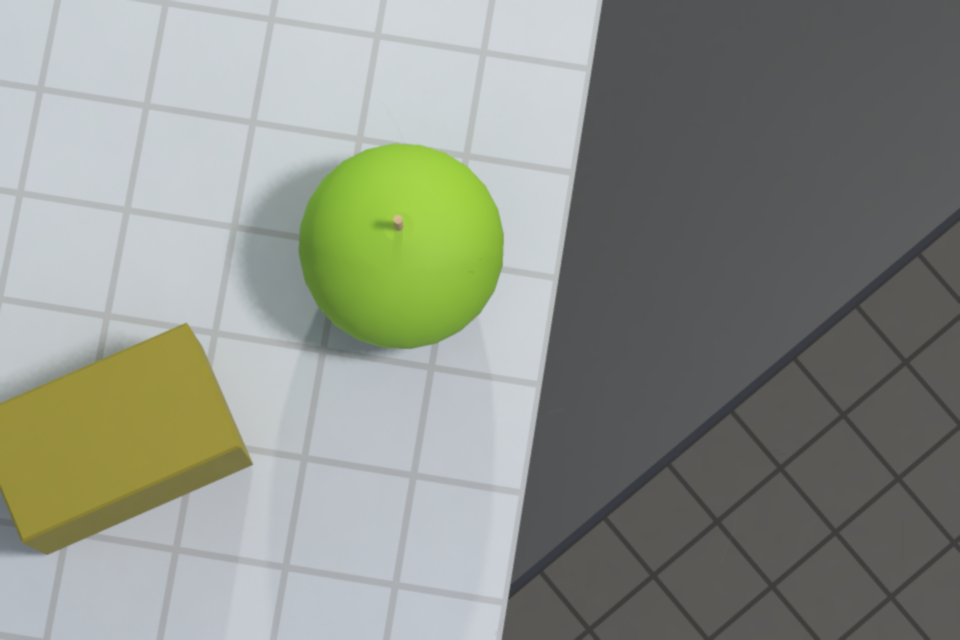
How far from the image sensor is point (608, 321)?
784 mm

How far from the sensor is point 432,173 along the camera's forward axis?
2.426 ft

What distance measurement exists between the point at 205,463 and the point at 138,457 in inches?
0.74

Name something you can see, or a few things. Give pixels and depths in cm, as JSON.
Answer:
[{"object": "box", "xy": [115, 441], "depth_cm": 73.1}]

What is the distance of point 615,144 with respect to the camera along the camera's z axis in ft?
2.60

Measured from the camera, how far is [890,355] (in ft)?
5.41

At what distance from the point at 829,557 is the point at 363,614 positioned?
2.948 ft

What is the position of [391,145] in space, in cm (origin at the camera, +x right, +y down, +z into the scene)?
(-2.6, -5.1, 75.1)

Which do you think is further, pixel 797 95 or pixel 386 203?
pixel 797 95

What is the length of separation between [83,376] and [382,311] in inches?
3.42

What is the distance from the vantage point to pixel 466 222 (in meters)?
0.74

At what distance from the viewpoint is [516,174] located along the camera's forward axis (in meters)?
0.79

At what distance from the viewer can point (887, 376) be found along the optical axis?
1.65m

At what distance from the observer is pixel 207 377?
734 mm

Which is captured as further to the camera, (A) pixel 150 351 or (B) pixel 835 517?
(B) pixel 835 517

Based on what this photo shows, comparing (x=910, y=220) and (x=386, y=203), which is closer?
(x=386, y=203)

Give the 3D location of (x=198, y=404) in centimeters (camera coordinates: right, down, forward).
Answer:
(-8.0, 2.4, 73.3)

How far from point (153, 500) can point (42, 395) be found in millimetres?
49
